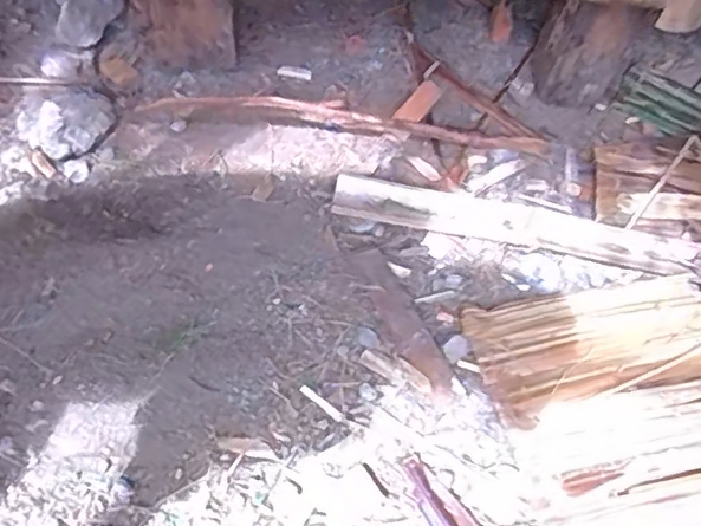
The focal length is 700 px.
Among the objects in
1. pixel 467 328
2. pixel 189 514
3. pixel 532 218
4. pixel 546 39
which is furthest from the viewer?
pixel 546 39

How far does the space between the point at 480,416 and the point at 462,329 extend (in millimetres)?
123

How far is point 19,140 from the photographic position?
1.085 meters

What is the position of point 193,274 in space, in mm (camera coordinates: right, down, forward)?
(-223, 17, 991)

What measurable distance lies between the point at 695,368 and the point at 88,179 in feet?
3.013

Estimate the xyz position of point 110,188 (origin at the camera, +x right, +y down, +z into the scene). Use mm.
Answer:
(-360, -112, 1055)

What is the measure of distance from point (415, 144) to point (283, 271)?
32.4 centimetres

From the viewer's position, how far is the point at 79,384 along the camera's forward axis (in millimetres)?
896

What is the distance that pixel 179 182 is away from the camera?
3.544 feet

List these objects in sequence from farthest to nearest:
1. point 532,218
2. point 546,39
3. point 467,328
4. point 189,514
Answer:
point 546,39
point 532,218
point 467,328
point 189,514

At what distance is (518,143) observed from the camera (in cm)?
114.0

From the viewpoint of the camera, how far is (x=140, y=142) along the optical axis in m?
1.107

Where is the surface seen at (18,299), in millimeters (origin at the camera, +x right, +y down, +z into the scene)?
(-453, 50, 957)

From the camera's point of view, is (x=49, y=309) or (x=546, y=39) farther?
(x=546, y=39)

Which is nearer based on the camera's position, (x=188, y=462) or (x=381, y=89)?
(x=188, y=462)

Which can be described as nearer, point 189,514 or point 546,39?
point 189,514

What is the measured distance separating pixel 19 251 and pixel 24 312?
3.82 inches

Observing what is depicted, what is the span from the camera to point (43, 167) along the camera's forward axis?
3.504 feet

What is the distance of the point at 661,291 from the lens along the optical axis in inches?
39.26

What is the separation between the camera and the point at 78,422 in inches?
34.24

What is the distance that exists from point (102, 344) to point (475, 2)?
0.916 metres

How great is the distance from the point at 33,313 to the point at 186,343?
21.2cm

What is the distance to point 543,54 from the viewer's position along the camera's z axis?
1183 millimetres
